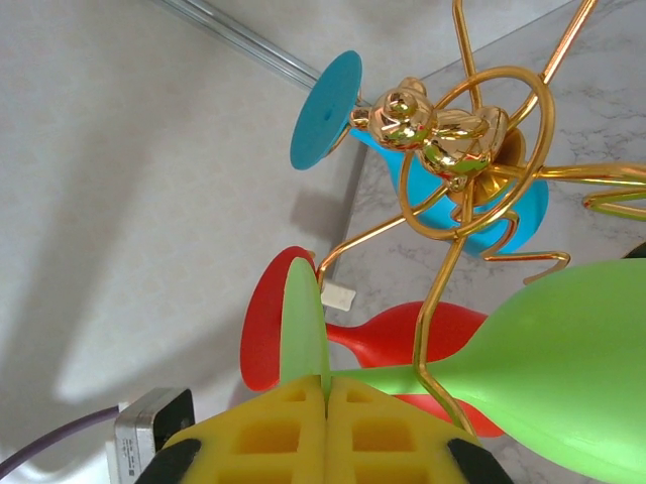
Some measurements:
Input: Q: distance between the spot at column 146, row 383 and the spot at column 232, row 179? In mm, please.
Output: 385mm
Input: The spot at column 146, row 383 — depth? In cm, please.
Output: 66.1cm
